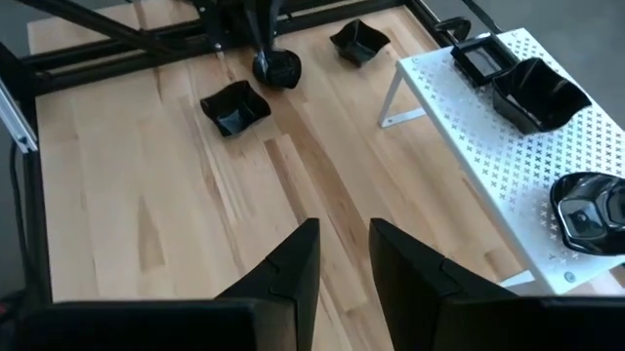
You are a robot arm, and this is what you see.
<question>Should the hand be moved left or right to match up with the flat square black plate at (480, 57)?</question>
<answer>Right.</answer>
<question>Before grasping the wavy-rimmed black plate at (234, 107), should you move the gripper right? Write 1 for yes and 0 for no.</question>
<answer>0</answer>
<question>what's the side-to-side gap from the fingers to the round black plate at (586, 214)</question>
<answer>25 centimetres to the right.</answer>
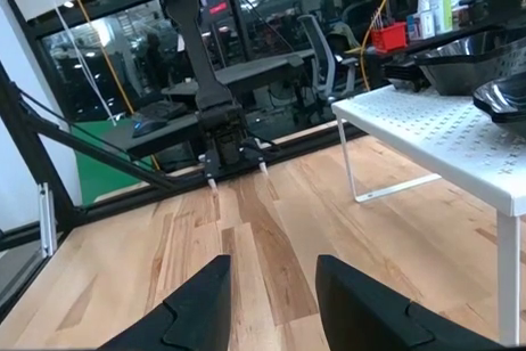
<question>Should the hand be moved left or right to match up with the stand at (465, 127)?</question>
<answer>Right.</answer>
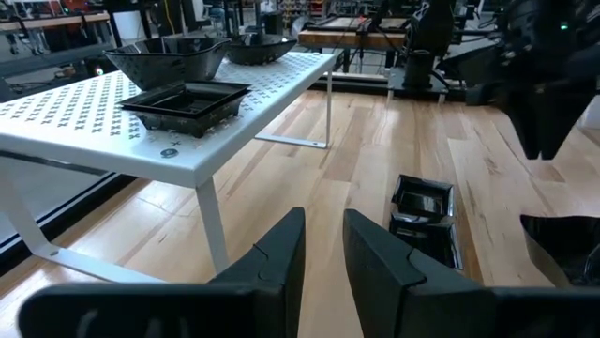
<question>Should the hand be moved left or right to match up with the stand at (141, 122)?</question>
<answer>Left.</answer>
